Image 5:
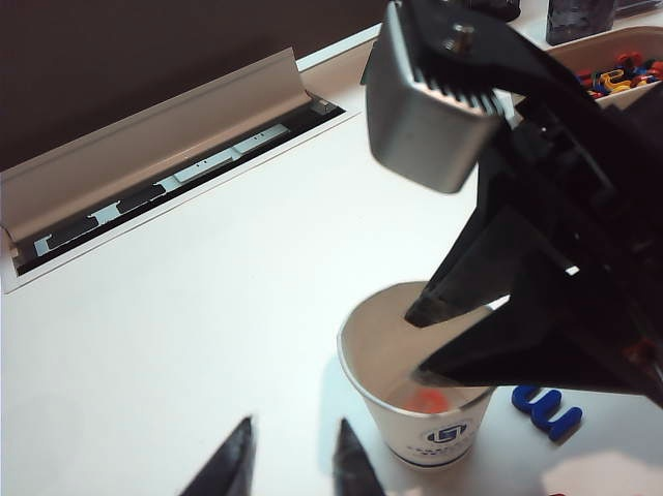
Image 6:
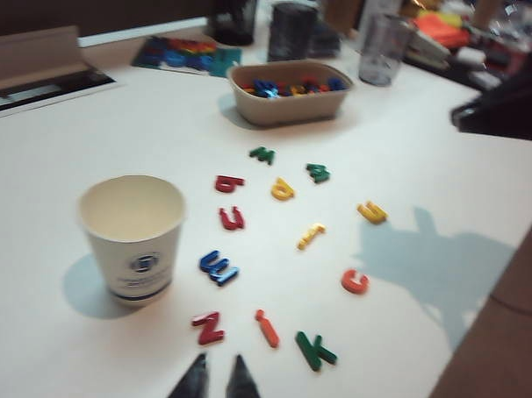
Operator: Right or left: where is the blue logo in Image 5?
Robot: right
